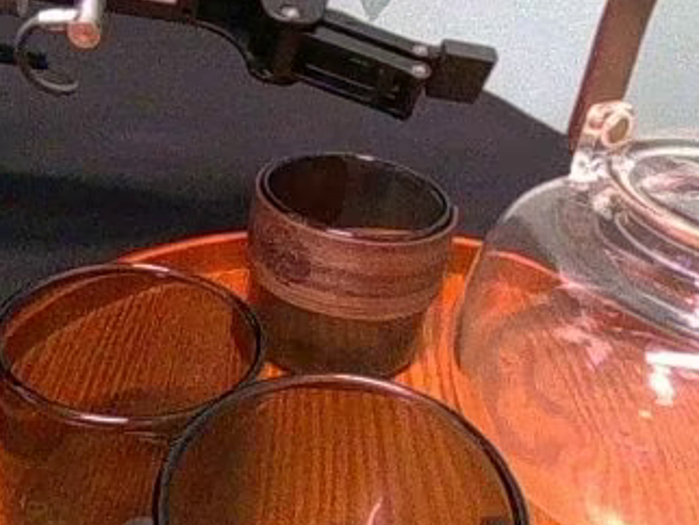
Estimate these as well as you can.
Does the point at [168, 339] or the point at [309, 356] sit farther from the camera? the point at [309, 356]
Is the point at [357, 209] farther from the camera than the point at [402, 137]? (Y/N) N
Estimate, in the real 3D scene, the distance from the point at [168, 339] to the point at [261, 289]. approx. 6.4 centimeters
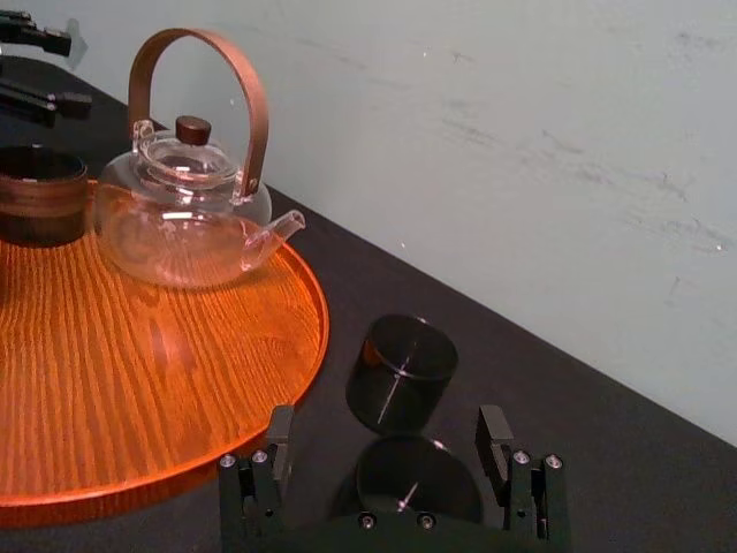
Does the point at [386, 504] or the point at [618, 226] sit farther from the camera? the point at [618, 226]
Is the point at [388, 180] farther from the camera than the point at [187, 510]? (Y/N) Y
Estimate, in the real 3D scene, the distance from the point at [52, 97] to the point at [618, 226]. approx. 48.3 centimeters
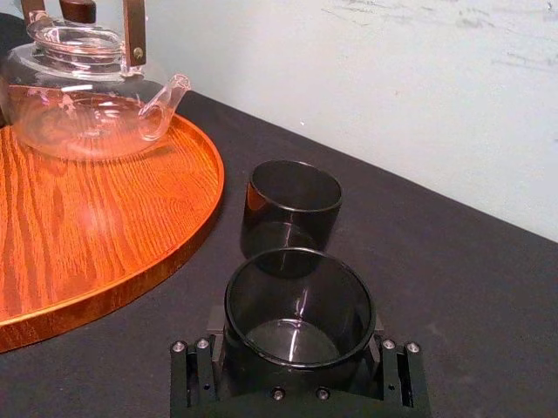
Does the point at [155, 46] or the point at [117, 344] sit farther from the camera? the point at [155, 46]
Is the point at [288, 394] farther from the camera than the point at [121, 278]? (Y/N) N
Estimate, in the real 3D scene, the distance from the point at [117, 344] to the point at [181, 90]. approx. 19.9 centimeters
